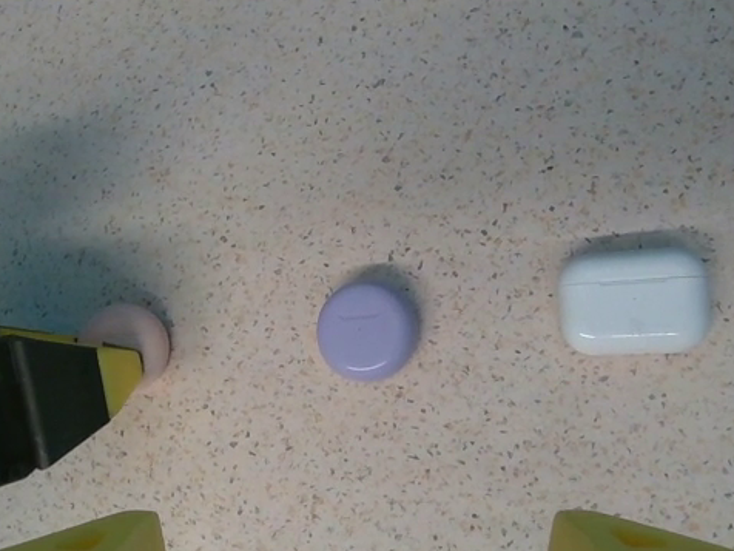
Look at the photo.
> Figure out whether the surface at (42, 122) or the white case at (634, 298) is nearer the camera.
white case at (634, 298)
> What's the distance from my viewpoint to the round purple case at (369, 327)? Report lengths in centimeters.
28.4
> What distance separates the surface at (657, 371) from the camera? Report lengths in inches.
10.4
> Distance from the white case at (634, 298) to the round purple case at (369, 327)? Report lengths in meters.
0.115
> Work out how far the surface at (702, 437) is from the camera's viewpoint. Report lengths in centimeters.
25.3
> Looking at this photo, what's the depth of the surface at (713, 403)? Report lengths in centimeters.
25.5
